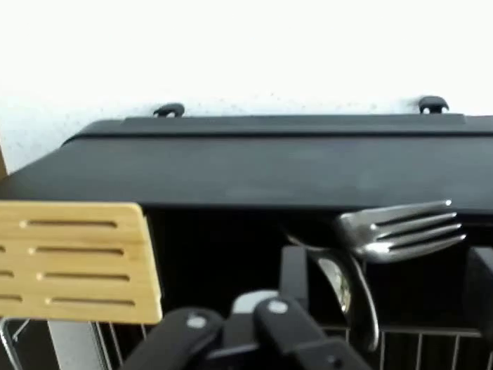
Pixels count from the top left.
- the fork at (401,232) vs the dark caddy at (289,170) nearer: fork
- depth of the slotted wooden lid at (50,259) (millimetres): 240
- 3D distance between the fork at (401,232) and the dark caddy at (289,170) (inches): 2.8
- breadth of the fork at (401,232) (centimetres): 2.2
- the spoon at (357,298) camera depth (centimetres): 23.0
